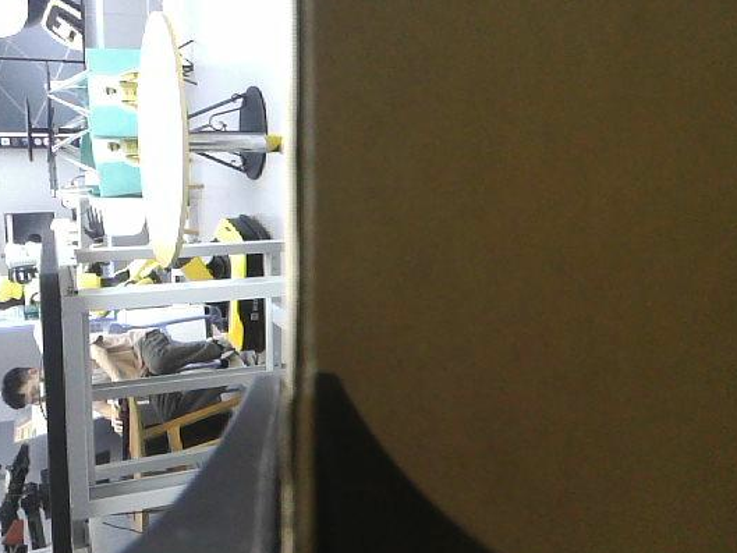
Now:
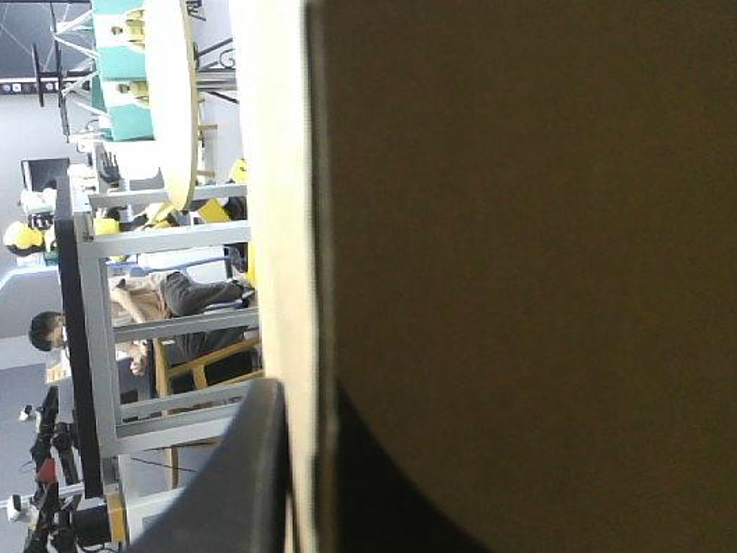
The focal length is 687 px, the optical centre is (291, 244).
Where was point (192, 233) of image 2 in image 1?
[175, 290]
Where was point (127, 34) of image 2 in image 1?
[120, 94]
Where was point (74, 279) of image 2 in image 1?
[56, 333]
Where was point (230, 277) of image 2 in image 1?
[210, 337]
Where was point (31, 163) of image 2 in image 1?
[14, 216]
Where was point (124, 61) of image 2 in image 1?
[116, 120]
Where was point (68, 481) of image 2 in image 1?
[35, 545]
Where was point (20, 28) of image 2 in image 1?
[13, 85]
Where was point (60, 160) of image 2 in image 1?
[44, 214]
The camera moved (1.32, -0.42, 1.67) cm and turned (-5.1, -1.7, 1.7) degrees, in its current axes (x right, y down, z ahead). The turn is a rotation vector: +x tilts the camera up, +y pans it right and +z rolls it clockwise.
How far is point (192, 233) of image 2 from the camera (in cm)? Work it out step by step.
Same point in image 1: (175, 290)
Lens distortion: small
Corrected for the turn = (175, 290) rotated by (5.1, 1.7, -1.7) degrees = (197, 232)
Disparity in x = 197 - 192 = 5 px, too small to triangulate
Depth ≈ 166.7 cm
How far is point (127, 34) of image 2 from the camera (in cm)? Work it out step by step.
Same point in image 1: (120, 94)
Lens distortion: small
Corrected for the turn = (120, 94) rotated by (5.1, 1.7, -1.7) degrees = (132, 35)
Disparity in x = 132 - 127 = 5 px, too small to triangulate
Depth ≈ 272.0 cm
